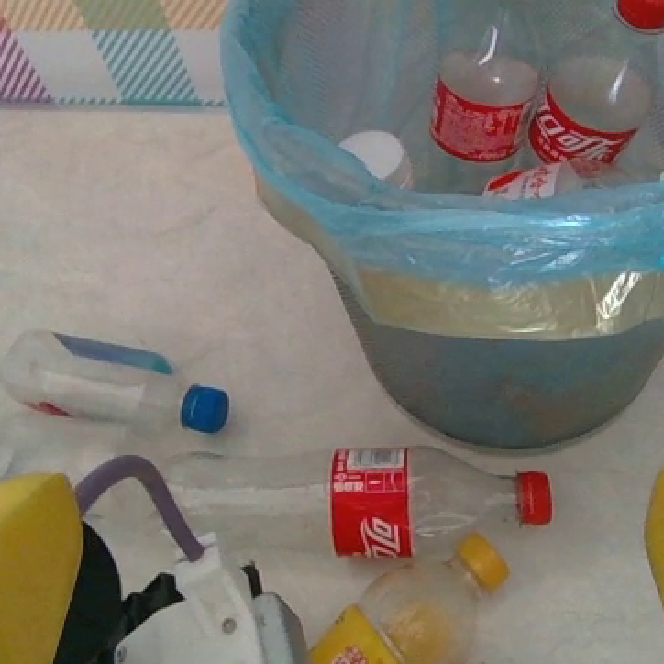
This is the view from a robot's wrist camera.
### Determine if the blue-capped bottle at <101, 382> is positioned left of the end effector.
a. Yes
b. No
a

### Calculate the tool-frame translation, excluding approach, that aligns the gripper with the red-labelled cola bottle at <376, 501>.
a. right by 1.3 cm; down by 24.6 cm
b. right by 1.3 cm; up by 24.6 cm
a

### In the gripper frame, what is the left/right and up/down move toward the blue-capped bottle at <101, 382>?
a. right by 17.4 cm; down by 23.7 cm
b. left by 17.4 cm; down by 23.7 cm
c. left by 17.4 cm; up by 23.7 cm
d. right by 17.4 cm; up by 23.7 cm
b

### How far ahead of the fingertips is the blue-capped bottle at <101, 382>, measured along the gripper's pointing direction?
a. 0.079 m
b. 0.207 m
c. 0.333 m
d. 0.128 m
c

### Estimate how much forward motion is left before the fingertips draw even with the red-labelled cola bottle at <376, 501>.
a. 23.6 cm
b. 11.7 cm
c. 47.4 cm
a

